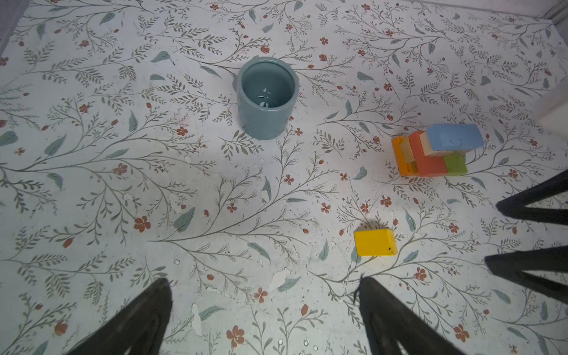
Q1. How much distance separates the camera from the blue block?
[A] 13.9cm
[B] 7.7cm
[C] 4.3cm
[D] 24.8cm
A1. D

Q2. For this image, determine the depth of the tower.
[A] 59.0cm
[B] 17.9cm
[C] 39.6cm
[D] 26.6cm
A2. D

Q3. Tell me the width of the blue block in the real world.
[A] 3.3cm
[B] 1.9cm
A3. A

